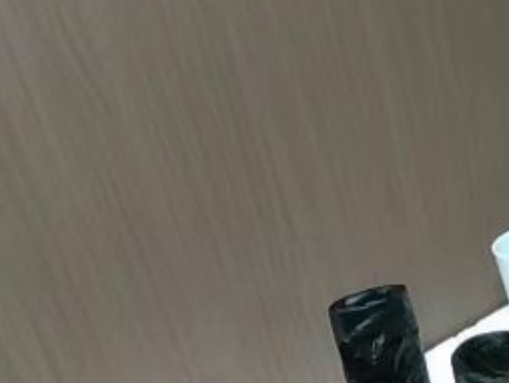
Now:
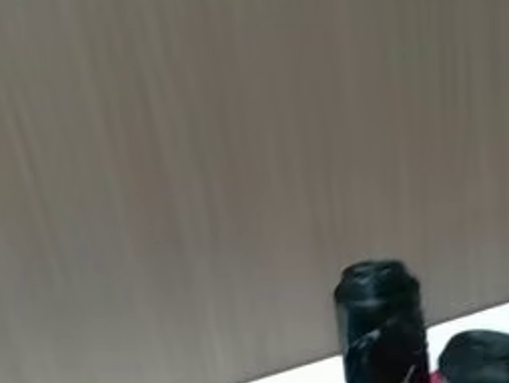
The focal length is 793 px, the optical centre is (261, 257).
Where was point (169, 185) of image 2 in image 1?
[5, 346]
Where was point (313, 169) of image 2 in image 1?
[148, 301]
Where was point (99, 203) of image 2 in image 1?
out of view
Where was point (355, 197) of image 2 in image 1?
[196, 319]
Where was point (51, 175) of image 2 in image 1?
out of view
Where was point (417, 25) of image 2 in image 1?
[220, 149]
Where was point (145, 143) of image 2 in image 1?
out of view
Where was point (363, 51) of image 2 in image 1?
[173, 182]
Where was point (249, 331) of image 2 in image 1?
out of view
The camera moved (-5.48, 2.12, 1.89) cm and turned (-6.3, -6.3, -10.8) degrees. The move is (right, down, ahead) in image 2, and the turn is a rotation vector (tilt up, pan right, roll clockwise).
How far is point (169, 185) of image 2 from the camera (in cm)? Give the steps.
Same point in image 1: (5, 346)
Lens distortion: small
Without the rotation = (5, 346) rotated by (6.3, 6.3, 10.8) degrees = (95, 218)
Disparity in x = 95 - 169 = -74 px
Pixels from centre = 95 - 261 = -166 px
Depth = (focal length · move right - pixels from centre · move ahead) / disparity = (793 · (-5.48) - (-166) · 1.89) / (-74) = (-4345.64 - (-313.74)) / (-74) = -4031.9 / (-74) = 54.5 cm
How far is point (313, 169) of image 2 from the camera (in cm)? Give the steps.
Same point in image 1: (148, 301)
Lens distortion: small
Without the rotation = (148, 301) rotated by (6.3, 6.3, 10.8) degrees = (237, 201)
Disparity in x = 237 - 313 = -76 px
Pixels from centre = 237 - 261 = -24 px
Depth = (focal length · move right - pixels from centre · move ahead) / disparity = (793 · (-5.48) - (-24) · 1.89) / (-76) = (-4345.64 - (-45.36)) / (-76) = -4300.28 / (-76) = 56.6 cm
